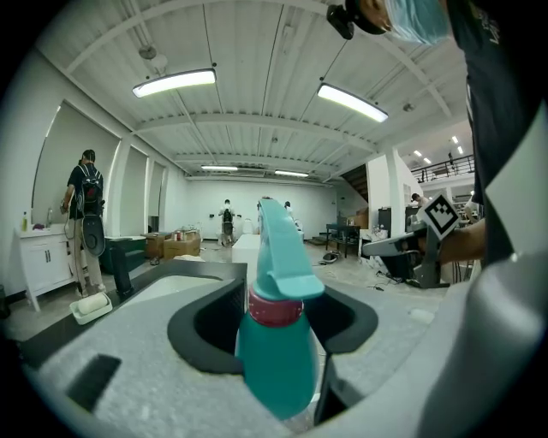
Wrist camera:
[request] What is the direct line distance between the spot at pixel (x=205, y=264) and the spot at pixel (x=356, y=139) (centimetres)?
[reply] Close to 351 cm.
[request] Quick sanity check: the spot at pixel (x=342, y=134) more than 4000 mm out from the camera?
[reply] no
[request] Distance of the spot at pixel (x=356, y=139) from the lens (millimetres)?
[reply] Approximately 2410 mm.
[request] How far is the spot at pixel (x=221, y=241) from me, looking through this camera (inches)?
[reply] Roughly 168 in from the viewpoint.
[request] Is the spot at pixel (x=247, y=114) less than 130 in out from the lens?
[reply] yes
